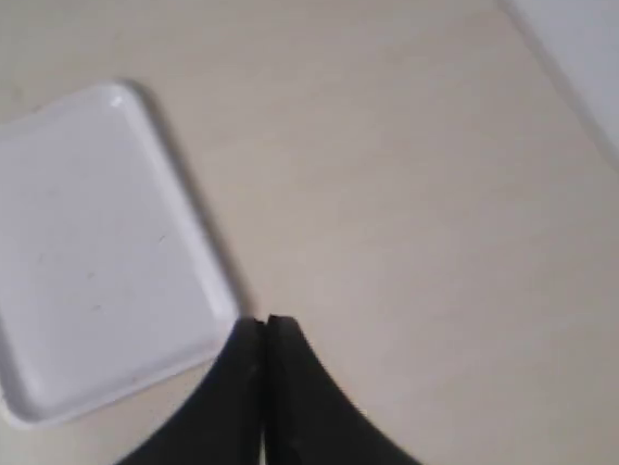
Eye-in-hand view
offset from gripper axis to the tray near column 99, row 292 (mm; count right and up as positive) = (-135, -140)
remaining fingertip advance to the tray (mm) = 285
